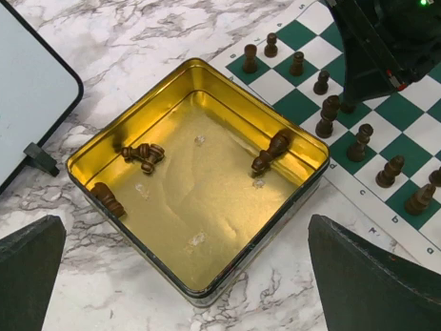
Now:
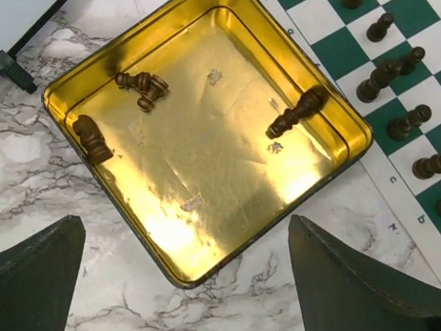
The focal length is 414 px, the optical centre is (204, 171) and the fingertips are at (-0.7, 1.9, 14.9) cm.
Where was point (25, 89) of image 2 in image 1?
[50, 172]
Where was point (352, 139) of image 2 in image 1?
[317, 162]
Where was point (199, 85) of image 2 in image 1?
[189, 147]
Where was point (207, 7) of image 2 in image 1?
[186, 92]
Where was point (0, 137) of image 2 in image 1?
[31, 214]
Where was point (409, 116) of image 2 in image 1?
[358, 137]
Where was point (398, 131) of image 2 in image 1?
[355, 152]
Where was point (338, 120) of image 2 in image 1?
[304, 152]
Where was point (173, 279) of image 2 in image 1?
[185, 292]
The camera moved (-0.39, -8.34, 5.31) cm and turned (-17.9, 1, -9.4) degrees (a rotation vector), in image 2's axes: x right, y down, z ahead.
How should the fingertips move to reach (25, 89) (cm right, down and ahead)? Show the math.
In image 1: (50, 172)
Lens distortion: small
With the camera's turn undone = (50, 172) rotated by (17.9, -1, 9.4) degrees = (45, 10)
Shift in y = 10 − 89 = -79 px
Pixels from centre = 10 − 171 = -161 px
Depth = (focal length × move down − pixels from centre × move ahead) / shift = (414 × (-8.34) − (-161) × 5.31) / (-79) = (-3452.76 − (-854.91)) / (-79) = -2597.85 / (-79) = 32.9 cm
Right of the camera ≈ -14.4 cm
Down from the camera ≈ -6.6 cm
From the fingertips = (right, down, depth) − fingertips = (-14.4, -6.6, 32.9) − (-0.7, 1.9, 14.9) = (-13.7, -8.5, 18.0) cm
Would the fingertips close on that exact spot? no
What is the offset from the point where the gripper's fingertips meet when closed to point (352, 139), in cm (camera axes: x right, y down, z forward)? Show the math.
In image 1: (317, 162)
Lens distortion: small
With the camera's turn undone = (317, 162) rotated by (17.9, -1, 9.4) degrees = (326, 48)
Shift in y = 48 − 139 = -91 px
Pixels from centre = 48 − 171 = -123 px
Depth = (focal length × move down − pixels from centre × move ahead) / shift = (414 × (-8.34) − (-123) × 5.31) / (-91) = (-3452.76 − (-653.13)) / (-91) = -2799.63 / (-91) = 30.8 cm
Right of the camera = (x − centre x) × depth / focal length = (352 − 204) × 30.8 / 414 = 11.0 cm
Down from the camera = (y − centre y) × depth / focal length = (139 − 171) × 30.8 / 414 = -2.4 cm
From the fingertips = (right, down, depth) − fingertips = (11.0, -2.4, 30.8) − (-0.7, 1.9, 14.9) = (11.7, -4.3, 15.9) cm
Would the fingertips close on that exact spot? no
